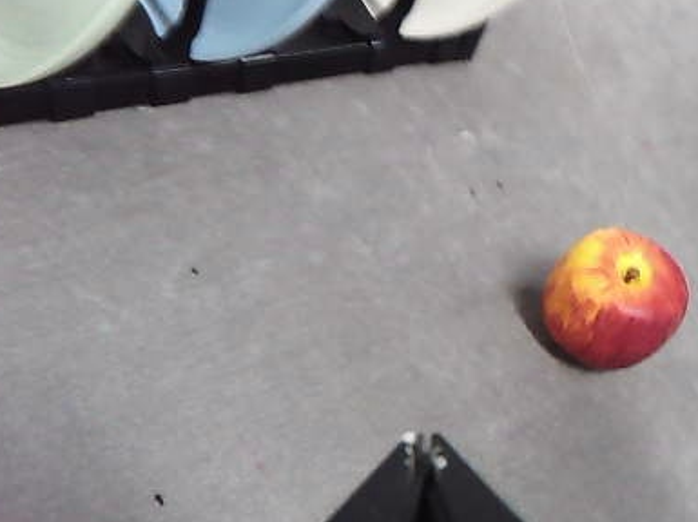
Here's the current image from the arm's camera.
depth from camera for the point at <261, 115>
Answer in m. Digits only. 0.516
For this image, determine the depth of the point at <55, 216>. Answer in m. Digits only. 0.420
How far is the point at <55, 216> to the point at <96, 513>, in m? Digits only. 0.158
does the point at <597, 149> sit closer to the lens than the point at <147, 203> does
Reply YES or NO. NO.
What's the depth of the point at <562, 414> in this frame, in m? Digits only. 0.425
